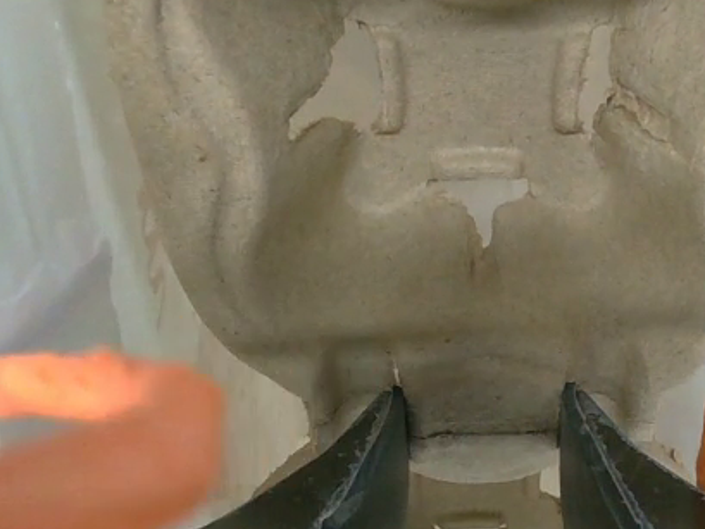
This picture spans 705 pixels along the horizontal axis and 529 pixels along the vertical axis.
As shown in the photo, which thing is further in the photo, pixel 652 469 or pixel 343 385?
pixel 343 385

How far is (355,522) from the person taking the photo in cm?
8.6

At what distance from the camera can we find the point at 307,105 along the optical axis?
0.443ft

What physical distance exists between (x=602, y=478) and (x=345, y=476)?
0.033m

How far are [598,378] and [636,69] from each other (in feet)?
0.191

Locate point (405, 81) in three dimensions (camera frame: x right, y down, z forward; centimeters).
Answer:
(1.1, -3.5, 14.5)

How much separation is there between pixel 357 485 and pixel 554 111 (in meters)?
0.085

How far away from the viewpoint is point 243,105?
124 mm

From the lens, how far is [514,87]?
143mm

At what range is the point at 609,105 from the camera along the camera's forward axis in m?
0.138

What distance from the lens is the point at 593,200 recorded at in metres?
0.143

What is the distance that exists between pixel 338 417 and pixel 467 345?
0.029 meters

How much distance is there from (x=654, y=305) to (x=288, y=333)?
6.8cm

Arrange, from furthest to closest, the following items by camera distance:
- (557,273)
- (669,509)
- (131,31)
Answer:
(557,273)
(131,31)
(669,509)

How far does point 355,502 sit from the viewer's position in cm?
8.9

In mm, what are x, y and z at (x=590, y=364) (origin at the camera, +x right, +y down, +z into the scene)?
(46, 19, 139)

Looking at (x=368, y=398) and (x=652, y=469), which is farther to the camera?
(x=368, y=398)

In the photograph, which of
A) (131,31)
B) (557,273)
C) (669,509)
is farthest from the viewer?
(557,273)

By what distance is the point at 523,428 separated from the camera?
14.3cm

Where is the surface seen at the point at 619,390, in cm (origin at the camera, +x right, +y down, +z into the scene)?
(5.2, 2.5, 13.9)

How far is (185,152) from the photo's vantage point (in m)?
0.126

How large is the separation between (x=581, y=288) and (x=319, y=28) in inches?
2.63

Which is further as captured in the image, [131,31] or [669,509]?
[131,31]
